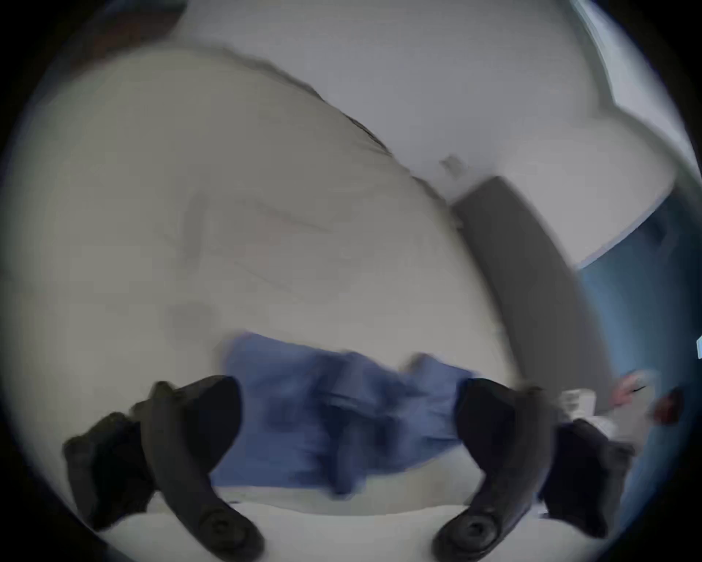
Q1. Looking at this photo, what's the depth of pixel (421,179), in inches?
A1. 48.6 in

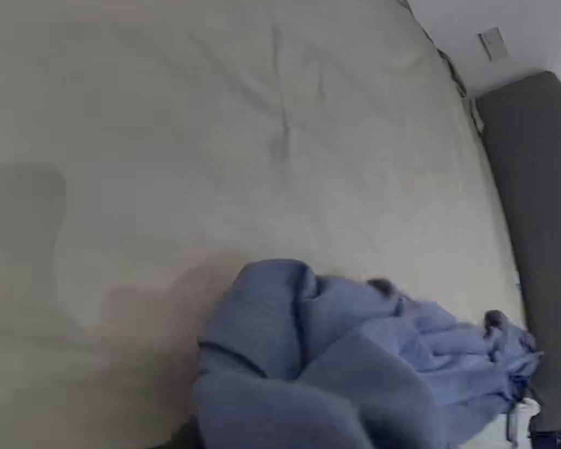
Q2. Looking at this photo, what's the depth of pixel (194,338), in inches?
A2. 4.1 in

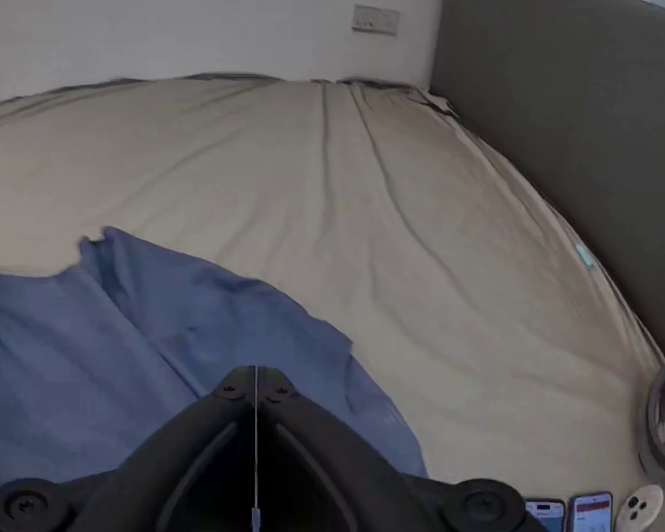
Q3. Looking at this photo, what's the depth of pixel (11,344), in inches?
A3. 9.8 in

